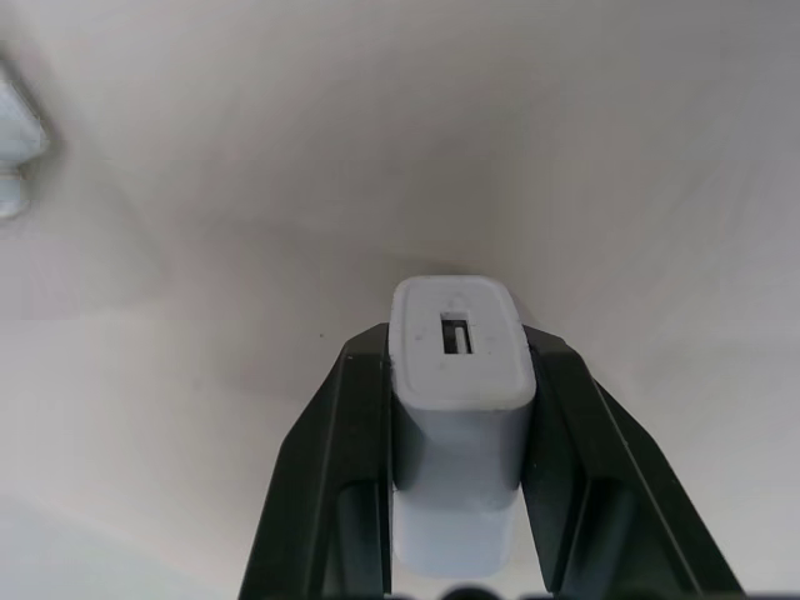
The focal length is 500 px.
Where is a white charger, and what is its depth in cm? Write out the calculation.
Location: (459, 411)
Edges: (406, 429), (528, 424)
Size in pixels = sqrt((528 - 406)**2 + (429 - 424)**2) = 122 px
Real size ~ 1.8 cm
Distance = focal length * real size / size in pixels = 500 * 1.8 / 122 = 7.4 cm
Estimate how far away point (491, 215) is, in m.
0.10
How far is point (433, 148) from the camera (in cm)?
9.0
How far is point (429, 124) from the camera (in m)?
0.09
